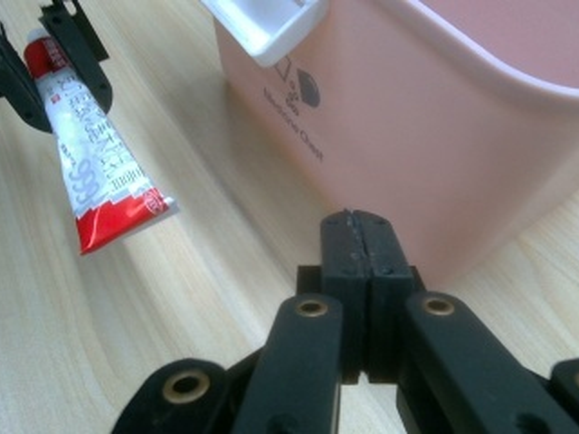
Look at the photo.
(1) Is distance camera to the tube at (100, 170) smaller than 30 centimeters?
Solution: Yes
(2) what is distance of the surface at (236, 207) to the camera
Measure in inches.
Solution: Roughly 8.7 inches
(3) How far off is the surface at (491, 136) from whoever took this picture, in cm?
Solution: Roughly 10.0 centimeters
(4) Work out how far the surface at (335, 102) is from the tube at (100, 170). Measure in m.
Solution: Roughly 0.091 meters
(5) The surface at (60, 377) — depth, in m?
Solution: Roughly 0.175 meters
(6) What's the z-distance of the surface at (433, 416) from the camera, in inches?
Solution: Roughly 2.4 inches
